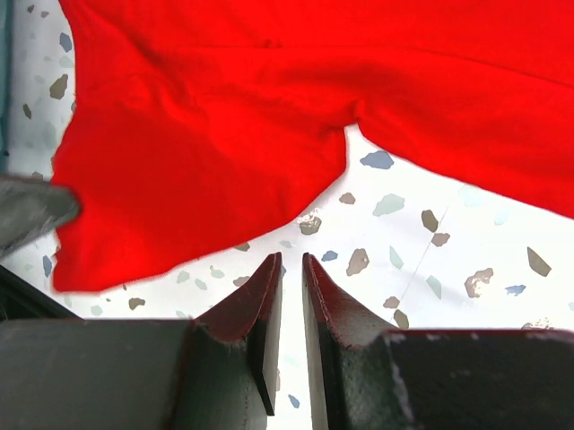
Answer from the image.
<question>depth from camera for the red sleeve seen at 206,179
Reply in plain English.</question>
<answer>The range from the camera to the red sleeve seen at 206,179 is 0.23 m.</answer>
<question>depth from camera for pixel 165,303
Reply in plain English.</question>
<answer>The range from the camera to pixel 165,303 is 0.29 m.</answer>
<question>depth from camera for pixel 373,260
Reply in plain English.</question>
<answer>The range from the camera to pixel 373,260 is 0.23 m.</answer>
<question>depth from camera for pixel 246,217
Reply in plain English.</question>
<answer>The range from the camera to pixel 246,217 is 0.23 m.</answer>
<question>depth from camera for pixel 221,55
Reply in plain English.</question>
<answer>The range from the camera to pixel 221,55 is 0.23 m.</answer>
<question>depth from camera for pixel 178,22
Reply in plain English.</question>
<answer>The range from the camera to pixel 178,22 is 0.24 m.</answer>
